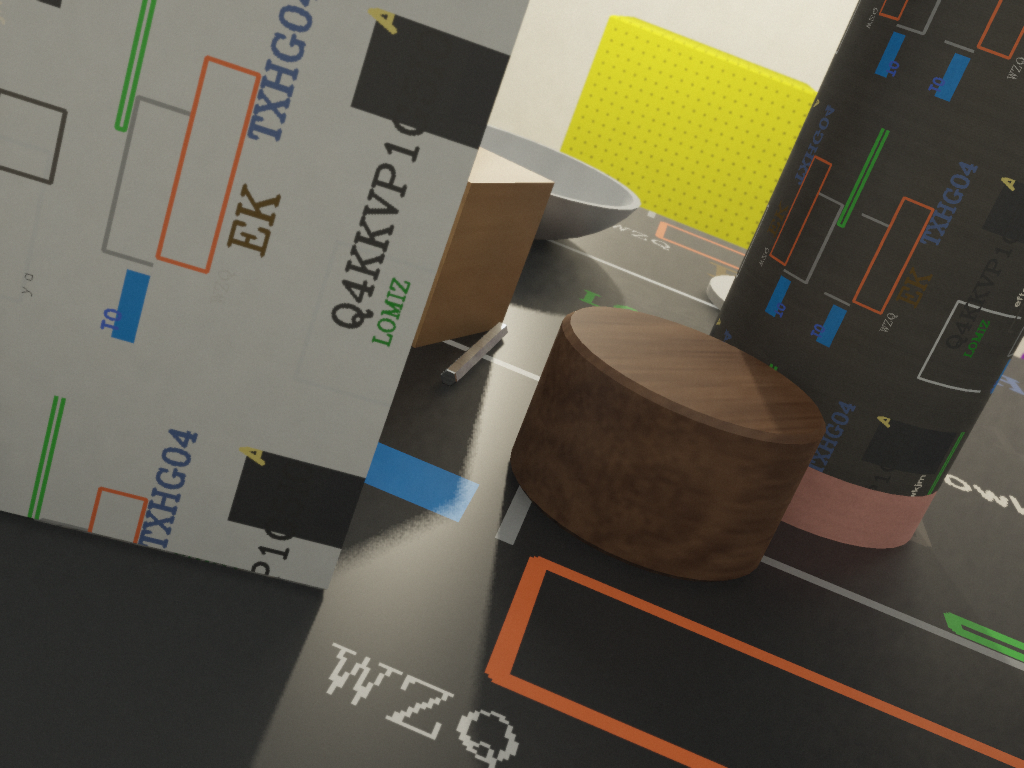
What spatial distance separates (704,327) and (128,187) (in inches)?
11.08

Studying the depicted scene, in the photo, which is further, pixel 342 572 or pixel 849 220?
pixel 849 220

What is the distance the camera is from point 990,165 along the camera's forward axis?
232 millimetres

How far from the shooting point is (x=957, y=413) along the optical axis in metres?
0.26

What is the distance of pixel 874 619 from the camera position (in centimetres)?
23.4

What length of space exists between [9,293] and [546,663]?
9.6 centimetres

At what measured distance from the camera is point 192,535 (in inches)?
6.63

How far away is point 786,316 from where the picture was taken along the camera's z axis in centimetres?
25.8

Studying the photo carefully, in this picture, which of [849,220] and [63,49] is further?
[849,220]

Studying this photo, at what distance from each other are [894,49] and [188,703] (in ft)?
0.63

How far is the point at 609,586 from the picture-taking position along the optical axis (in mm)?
208

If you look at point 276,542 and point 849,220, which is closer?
point 276,542

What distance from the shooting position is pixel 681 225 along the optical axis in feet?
1.87

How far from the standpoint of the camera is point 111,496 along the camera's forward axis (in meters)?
0.16

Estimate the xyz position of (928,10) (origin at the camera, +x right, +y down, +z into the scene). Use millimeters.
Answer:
(86, -78, 233)

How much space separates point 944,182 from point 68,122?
0.17 m

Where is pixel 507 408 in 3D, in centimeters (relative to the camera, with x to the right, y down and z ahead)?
(-0.1, 0.6, 26.9)
